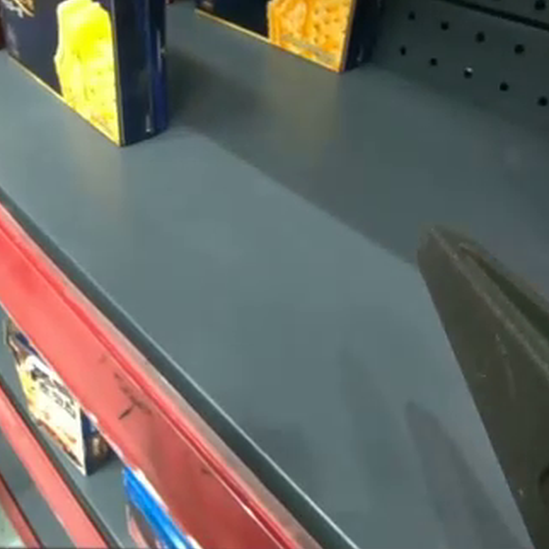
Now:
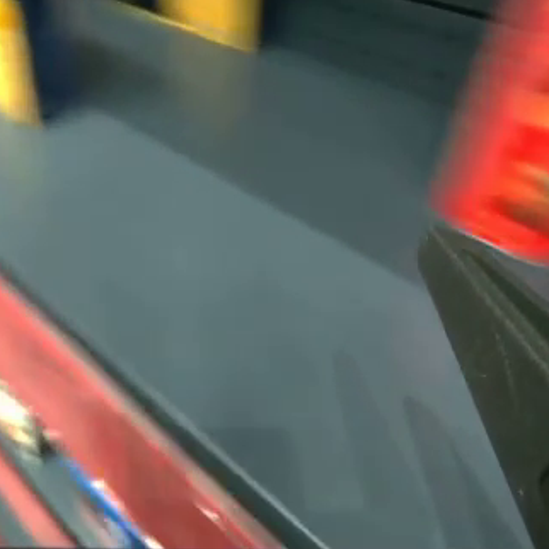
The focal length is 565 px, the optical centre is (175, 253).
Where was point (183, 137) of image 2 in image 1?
[279, 163]
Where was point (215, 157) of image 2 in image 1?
[315, 188]
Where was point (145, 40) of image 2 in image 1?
[234, 55]
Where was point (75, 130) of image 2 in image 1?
[163, 149]
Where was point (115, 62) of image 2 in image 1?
[203, 77]
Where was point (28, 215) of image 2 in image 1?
[115, 241]
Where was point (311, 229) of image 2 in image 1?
[427, 277]
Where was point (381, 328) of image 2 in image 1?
hidden
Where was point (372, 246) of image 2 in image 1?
hidden
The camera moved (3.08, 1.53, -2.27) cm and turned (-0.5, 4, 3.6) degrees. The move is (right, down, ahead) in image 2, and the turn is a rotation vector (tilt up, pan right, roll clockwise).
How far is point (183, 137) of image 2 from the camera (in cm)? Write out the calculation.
Same point in image 1: (279, 163)
Lens distortion: small
With the camera's turn undone = (279, 163) rotated by (0.5, -4, -3.6) degrees = (233, 154)
Parallax in x = 233 - 183 = 50 px
Pixels from centre = 233 - 175 = 58 px
Depth = (focal length * move right - pixels from centre * move ahead) / parallax = (565 * 3.08 - 58 * (-2.27)) / 50 = (1740.2 - (-131.66)) / 50 = 1871.86 / 50 = 37.4 cm
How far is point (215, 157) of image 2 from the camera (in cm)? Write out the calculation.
Same point in image 1: (315, 188)
Lens distortion: small
With the camera's turn undone = (315, 188) rotated by (0.5, -4, -3.6) degrees = (270, 177)
Parallax in x = 270 - 215 = 55 px
Pixels from centre = 270 - 175 = 95 px
Depth = (focal length * move right - pixels from centre * move ahead) / parallax = (565 * 3.08 - 95 * (-2.27)) / 55 = (1740.2 - (-215.65)) / 55 = 1955.85 / 55 = 35.6 cm
